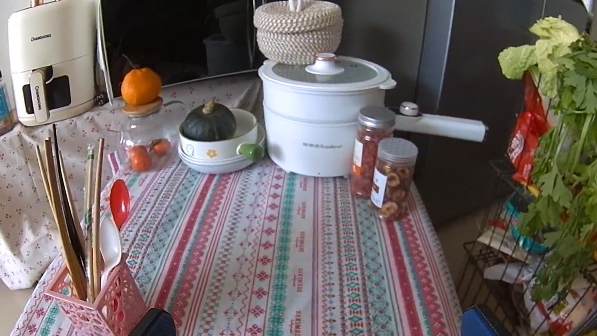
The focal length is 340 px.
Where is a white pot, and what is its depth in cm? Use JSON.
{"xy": [328, 91], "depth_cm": 50.2}
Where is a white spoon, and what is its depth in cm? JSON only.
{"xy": [110, 244], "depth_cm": 29.1}
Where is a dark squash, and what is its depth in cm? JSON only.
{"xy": [211, 122], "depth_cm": 58.1}
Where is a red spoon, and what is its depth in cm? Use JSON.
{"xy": [120, 194], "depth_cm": 30.6}
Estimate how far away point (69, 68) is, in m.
0.570
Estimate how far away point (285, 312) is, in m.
0.390
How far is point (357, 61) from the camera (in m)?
0.635
